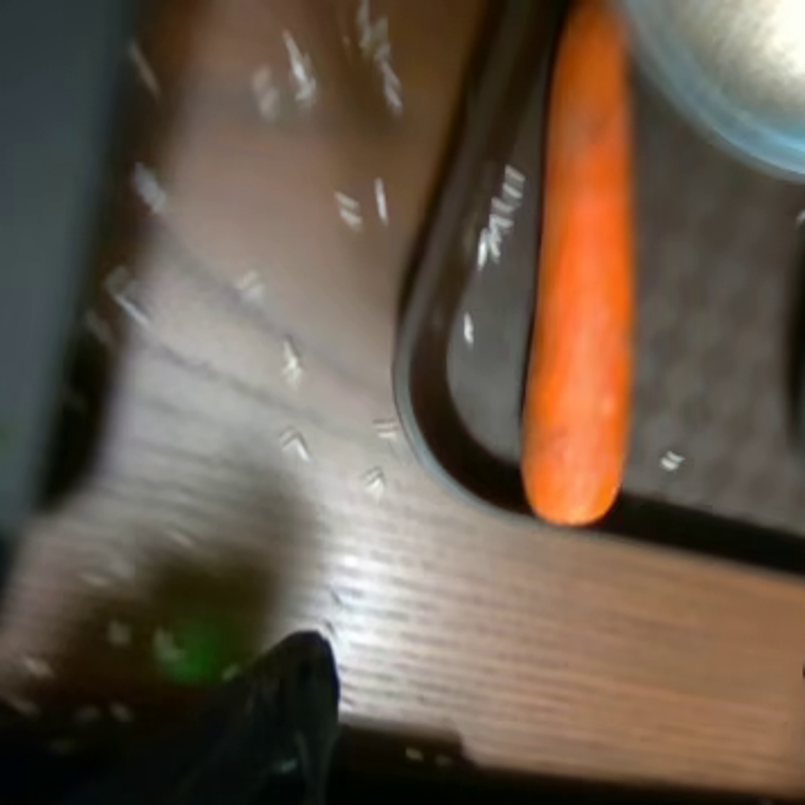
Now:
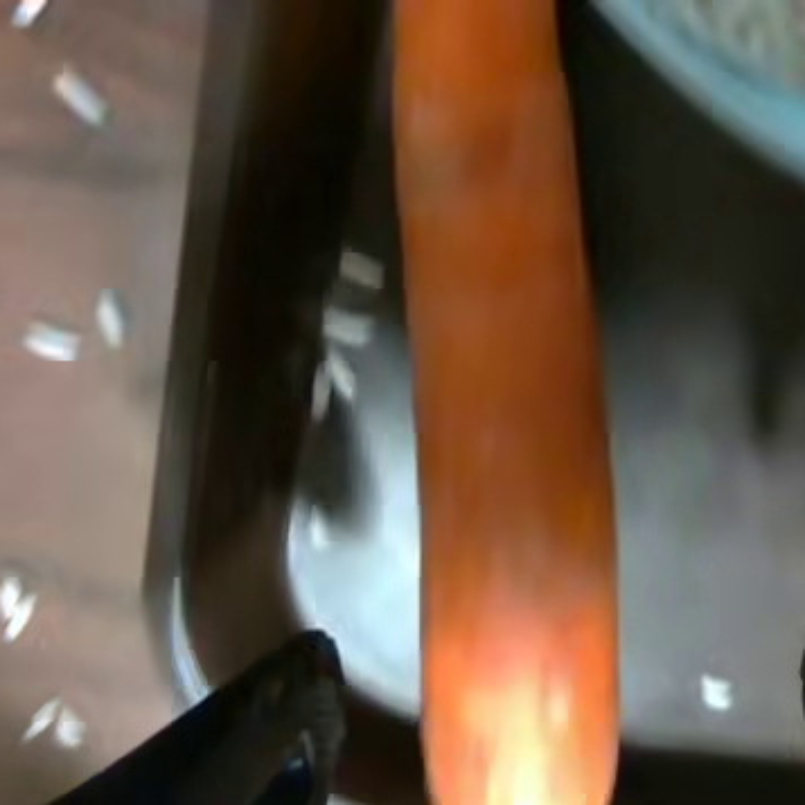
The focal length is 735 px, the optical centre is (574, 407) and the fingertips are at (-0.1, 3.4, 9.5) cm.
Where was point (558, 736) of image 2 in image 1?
[609, 414]
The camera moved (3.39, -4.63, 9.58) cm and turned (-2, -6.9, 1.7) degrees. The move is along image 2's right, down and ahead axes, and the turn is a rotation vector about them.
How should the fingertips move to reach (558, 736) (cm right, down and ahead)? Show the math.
In image 1: (609, 414)
Lens distortion: small
With the camera's turn undone = (609, 414) rotated by (2, 6.9, -1.7) degrees = (698, 386)
Shift in y = 386 − 736 = -350 px
Pixels from centre = 386 − 407 = -21 px
Depth = (focal length × move down − pixels from centre × move ahead) ÷ shift = (735 × (-4.63) − (-21) × 9.58) ÷ (-350) = (-3403.05 − (-201.18)) ÷ (-350) = -3201.87 ÷ (-350) = 9.1 cm
Right of the camera = (x − centre x) × depth ÷ focal length = (558 − 574) × 9.1 ÷ 735 = -0.2 cm
Down from the camera = (y − centre y) × depth ÷ focal length = (736 − 407) × 9.1 ÷ 735 = 4.1 cm
Offset = (right, down, depth) − fingertips = (-0.2, 4.1, 9.1) − (-0.1, 3.4, 9.5) = (-0.1, 0.7, -0.4) cm
Between the fingers? yes
